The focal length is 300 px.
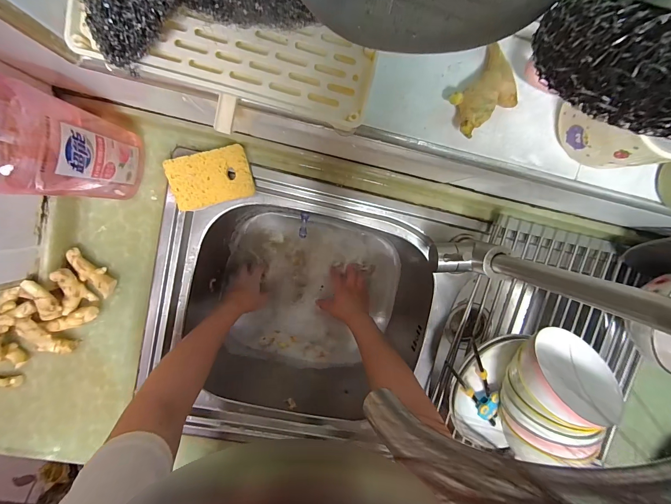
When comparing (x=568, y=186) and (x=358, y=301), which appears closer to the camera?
(x=568, y=186)

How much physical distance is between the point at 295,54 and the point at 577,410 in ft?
1.750

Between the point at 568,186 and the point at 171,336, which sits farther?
the point at 171,336

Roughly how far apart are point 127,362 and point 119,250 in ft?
0.557

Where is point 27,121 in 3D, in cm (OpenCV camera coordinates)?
(-25.1, -10.6, 24.6)

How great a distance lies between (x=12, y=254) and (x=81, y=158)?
167 millimetres

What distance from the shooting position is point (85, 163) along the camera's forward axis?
1.006ft

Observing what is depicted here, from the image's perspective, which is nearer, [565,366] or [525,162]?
[525,162]

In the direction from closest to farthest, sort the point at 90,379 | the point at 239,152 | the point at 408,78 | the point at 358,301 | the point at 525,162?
the point at 408,78, the point at 525,162, the point at 239,152, the point at 90,379, the point at 358,301

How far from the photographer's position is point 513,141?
286 millimetres

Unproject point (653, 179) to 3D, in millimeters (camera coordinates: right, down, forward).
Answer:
(312, -71, 297)

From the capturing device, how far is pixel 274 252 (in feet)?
2.124

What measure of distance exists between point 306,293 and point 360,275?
0.416ft

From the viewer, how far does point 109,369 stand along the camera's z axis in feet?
1.483

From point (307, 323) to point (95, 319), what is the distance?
37.2 centimetres

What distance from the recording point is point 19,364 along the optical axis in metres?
0.433

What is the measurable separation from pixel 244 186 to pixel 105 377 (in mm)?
355

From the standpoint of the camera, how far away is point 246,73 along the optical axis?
0.751 feet

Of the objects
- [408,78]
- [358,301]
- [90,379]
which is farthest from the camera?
[358,301]

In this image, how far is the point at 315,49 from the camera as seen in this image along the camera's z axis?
8.99 inches

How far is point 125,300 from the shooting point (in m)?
0.442

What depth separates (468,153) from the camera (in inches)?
11.20

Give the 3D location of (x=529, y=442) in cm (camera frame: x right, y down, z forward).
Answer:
(26.5, 26.0, 41.1)
